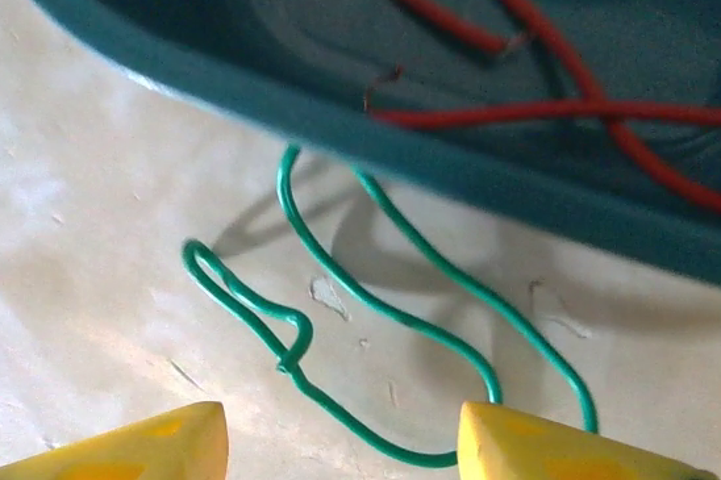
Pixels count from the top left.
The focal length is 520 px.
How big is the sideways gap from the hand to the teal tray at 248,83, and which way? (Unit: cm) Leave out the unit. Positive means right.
-1.1
